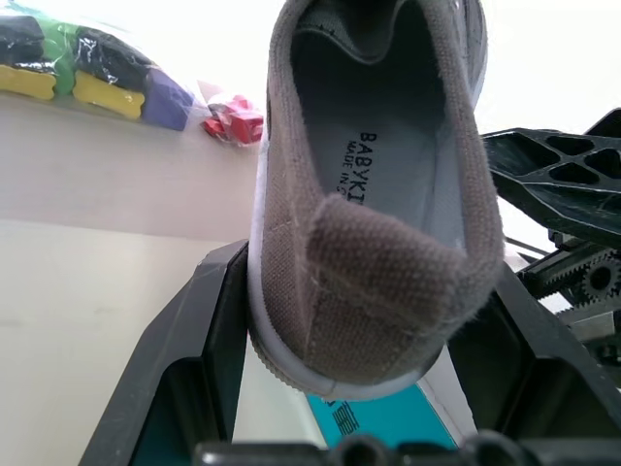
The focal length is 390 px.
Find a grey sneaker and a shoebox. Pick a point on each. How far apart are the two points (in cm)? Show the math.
Grey sneaker: pixel (375, 240), depth ≈ 5.5 cm
Shoebox: pixel (430, 412), depth ≈ 20.0 cm
Difference in the image plane ≈ 10.7 cm
Depth difference = 20.0 - 5.5 = 14.5 cm
Distance = sqrt(difference in the image plane^2 + depth difference^2) = sqrt(10.7^2 + 14.5^2) = 18.0 cm
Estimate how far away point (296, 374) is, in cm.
7.2
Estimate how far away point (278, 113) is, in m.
0.074
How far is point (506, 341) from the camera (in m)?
0.067
